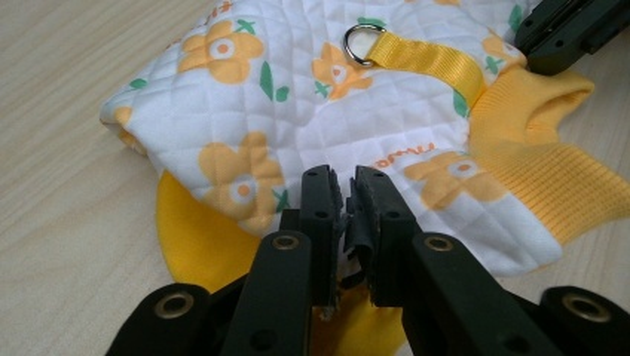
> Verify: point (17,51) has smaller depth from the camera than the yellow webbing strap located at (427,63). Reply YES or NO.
NO
